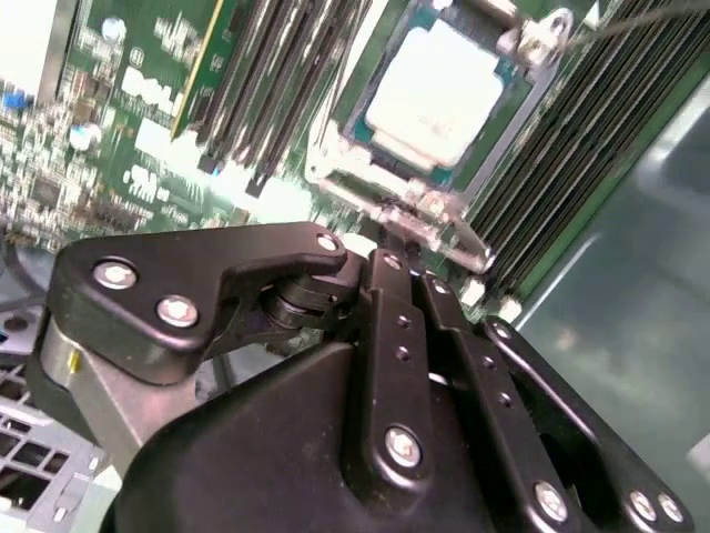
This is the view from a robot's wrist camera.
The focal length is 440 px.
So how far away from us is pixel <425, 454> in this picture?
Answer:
approximately 6.3 centimetres
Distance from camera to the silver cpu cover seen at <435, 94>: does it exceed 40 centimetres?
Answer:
no
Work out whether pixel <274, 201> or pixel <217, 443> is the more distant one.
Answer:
pixel <274, 201>
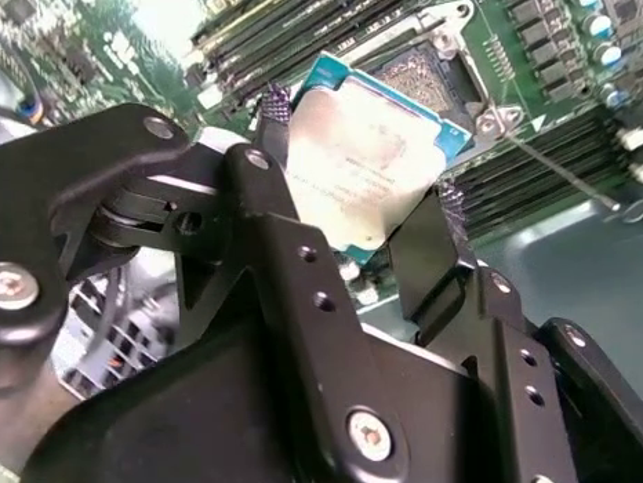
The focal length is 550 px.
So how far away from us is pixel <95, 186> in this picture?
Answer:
approximately 8.4 centimetres
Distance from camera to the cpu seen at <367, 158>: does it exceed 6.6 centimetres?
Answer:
yes
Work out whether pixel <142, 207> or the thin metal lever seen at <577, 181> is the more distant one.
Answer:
the thin metal lever seen at <577, 181>
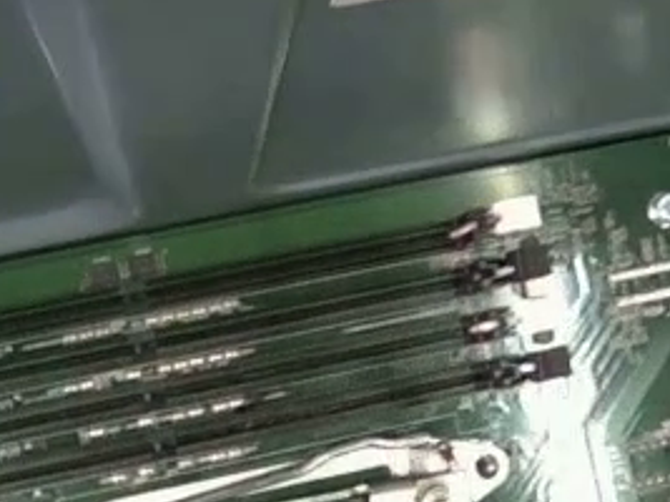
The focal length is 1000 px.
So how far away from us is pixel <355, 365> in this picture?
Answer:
approximately 20.9 centimetres
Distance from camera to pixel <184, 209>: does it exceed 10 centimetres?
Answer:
yes
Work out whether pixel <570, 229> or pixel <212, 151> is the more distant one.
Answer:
pixel <570, 229>
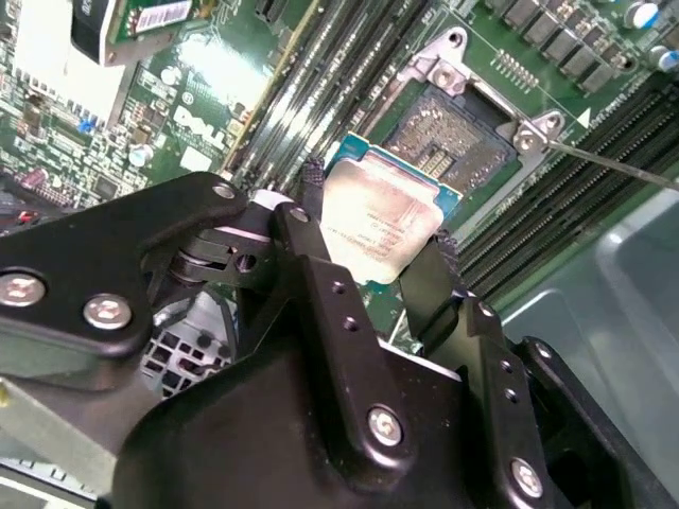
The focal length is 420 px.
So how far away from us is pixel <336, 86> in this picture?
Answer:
approximately 18.0 centimetres
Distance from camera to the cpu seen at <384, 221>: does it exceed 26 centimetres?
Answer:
no
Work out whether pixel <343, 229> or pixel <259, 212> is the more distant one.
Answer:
pixel <343, 229>
